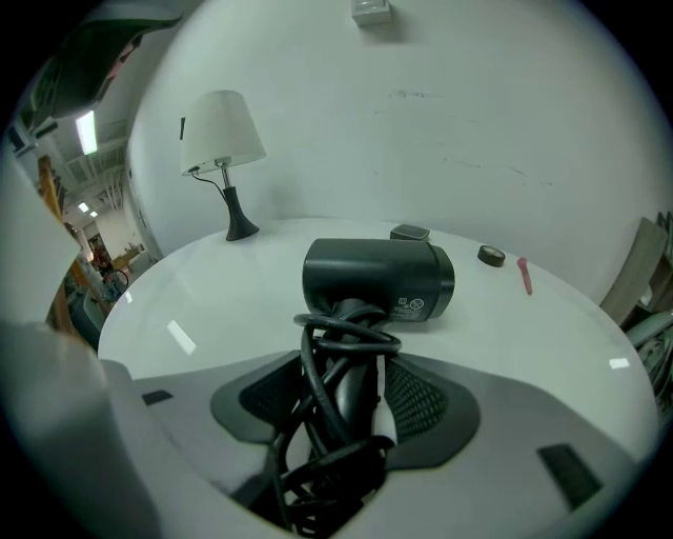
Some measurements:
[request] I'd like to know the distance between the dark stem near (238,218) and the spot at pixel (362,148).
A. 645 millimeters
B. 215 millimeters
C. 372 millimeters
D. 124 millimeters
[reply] C
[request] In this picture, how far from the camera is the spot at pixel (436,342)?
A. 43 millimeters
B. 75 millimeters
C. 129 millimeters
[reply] C
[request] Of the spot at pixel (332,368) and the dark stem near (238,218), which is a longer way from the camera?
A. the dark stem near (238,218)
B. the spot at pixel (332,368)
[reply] A
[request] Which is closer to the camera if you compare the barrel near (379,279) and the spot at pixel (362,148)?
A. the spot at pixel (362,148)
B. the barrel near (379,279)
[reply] B
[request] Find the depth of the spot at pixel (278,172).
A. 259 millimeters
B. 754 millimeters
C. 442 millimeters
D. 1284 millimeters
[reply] C
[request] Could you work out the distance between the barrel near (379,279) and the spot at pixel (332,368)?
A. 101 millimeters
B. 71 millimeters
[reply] B
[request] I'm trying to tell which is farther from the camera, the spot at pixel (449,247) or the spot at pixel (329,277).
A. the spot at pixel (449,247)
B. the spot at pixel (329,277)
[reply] A
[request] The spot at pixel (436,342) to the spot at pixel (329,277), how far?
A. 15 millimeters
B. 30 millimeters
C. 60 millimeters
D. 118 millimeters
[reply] D
